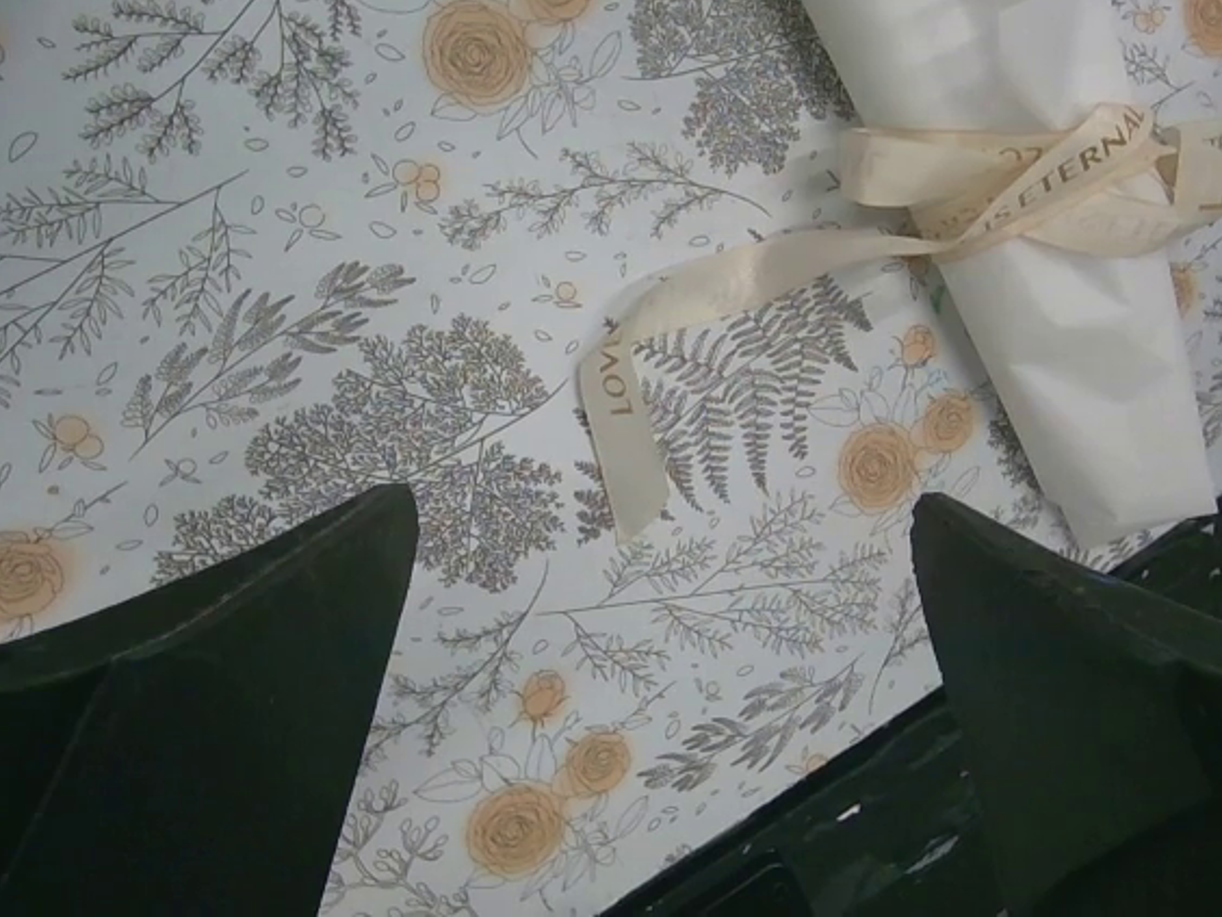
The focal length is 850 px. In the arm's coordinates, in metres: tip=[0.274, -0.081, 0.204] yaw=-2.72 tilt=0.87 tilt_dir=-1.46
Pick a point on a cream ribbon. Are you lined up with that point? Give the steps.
Cream ribbon: pixel (976, 191)
Where the gripper would land if it went straight down: (501, 424)
Offset right in the image ≈ 0.175 m
Offset up in the image ≈ 0.090 m
Image right, in the arm's axes = (cos(yaw), sin(yaw)) = (cos(-2.72), sin(-2.72)) = (-0.912, -0.409)
Image up, in the arm's axes = (-sin(yaw), cos(yaw)) = (0.409, -0.912)
Move = offset right × image right + offset up × image up = 0.175 × (-0.912, -0.409) + 0.090 × (0.409, -0.912) = (-0.123, -0.154) m
Goal = tip + move = (0.274, -0.081) + (-0.123, -0.154) = (0.151, -0.235) m
Length of the move = √((-0.123)² + (-0.154)²) = 0.197 m
Lined up (within 0.02 m)? 0.197 ≥ 0.02, so no
